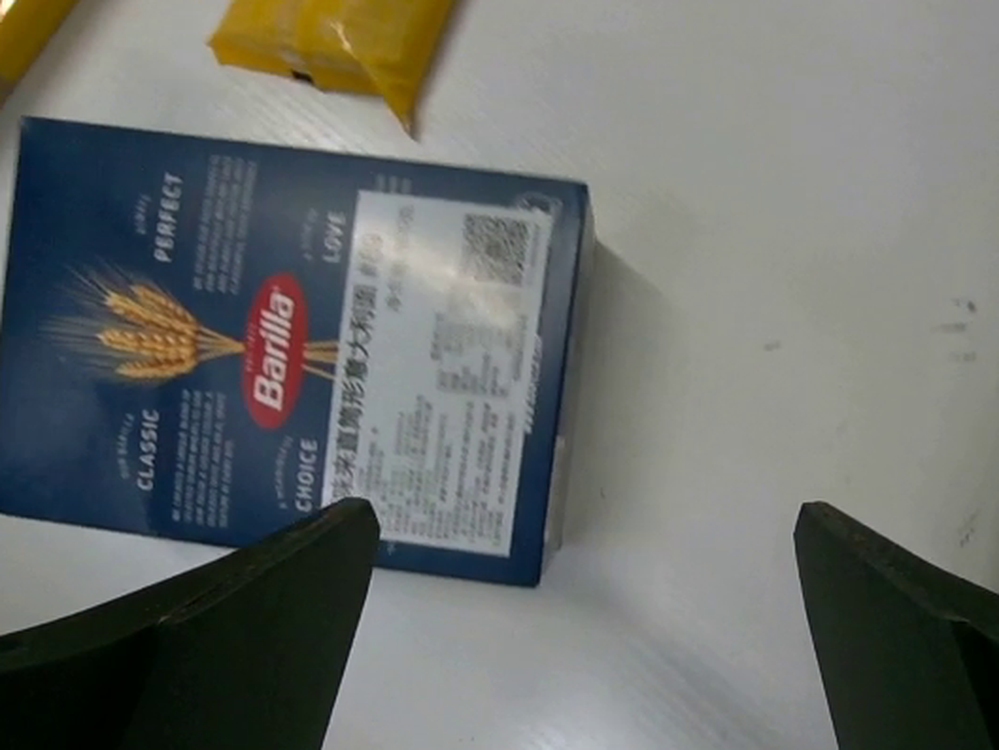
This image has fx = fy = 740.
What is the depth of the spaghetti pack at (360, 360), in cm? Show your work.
True span: about 19.4 cm
Edges: (3, 316), (565, 386)
Apparent span = sqrt((565 - 3)^2 + (386 - 316)^2) = 566 px
Distance from the camera = focal length * true span / apparent span = 740 * 19.4 / 566 = 25.4 cm
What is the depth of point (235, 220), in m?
0.25
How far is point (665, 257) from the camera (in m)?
0.32
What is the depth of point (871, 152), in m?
0.32
